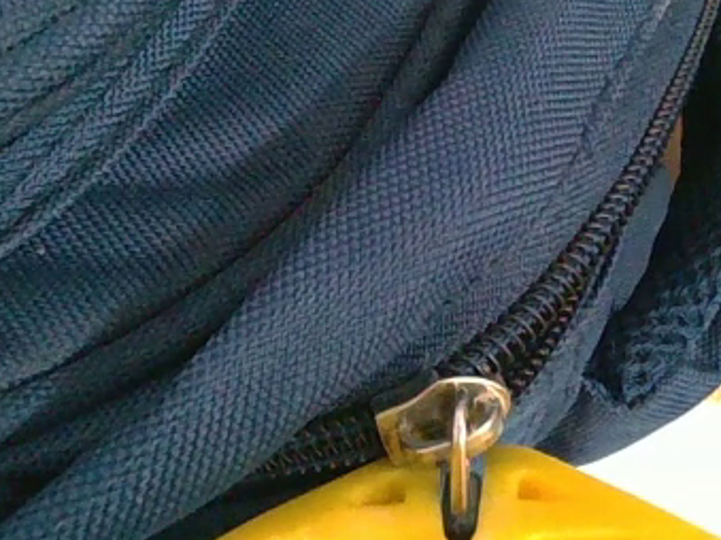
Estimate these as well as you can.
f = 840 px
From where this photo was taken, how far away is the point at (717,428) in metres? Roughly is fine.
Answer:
Measured from the camera, the point at (717,428) is 0.24 m away.
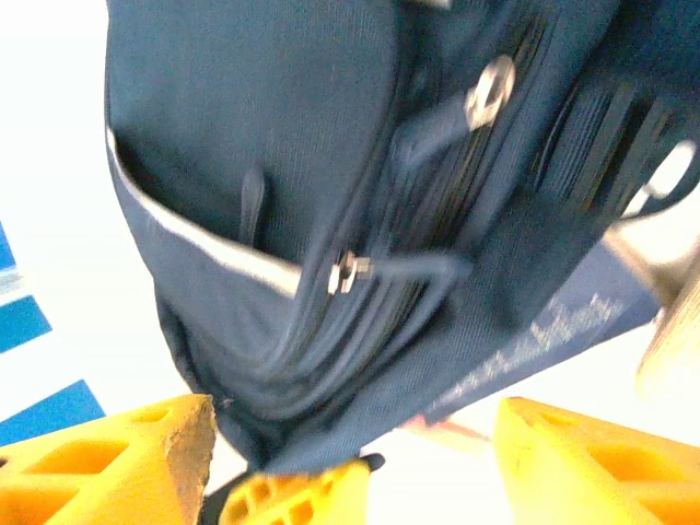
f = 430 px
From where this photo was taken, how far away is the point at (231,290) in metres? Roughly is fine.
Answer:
Measured from the camera, the point at (231,290) is 0.19 m away.
